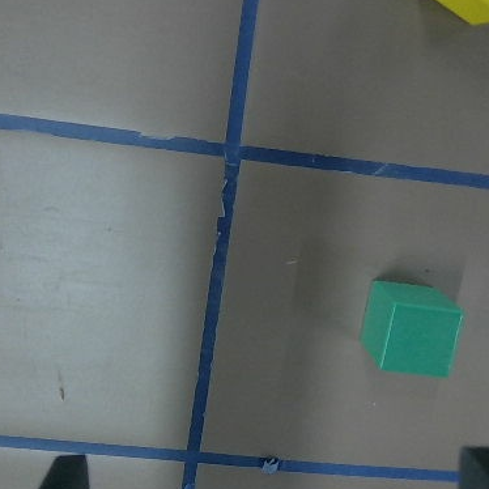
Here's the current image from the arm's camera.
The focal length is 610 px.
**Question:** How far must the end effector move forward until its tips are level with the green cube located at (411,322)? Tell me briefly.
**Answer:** 23.8 cm ahead.

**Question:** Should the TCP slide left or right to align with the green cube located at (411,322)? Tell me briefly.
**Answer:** Confirmed: right.

